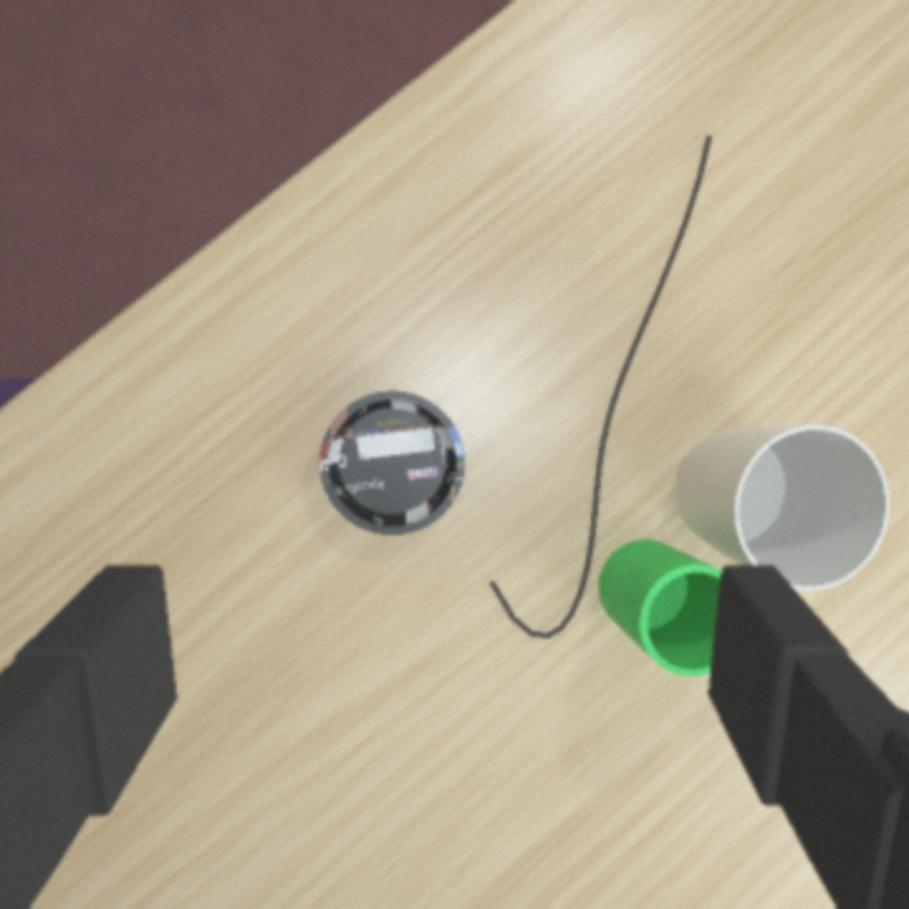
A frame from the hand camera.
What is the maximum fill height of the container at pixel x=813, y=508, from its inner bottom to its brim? 9.0 centimetres
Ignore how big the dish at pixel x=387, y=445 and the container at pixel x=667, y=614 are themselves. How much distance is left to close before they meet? 9.8 centimetres
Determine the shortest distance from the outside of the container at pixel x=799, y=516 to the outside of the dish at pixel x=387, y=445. 12.4 centimetres
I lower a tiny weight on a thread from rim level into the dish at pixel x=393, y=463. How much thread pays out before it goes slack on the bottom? 1.6 centimetres
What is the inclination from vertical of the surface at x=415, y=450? 90°
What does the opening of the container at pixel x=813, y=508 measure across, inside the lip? 7.7 centimetres
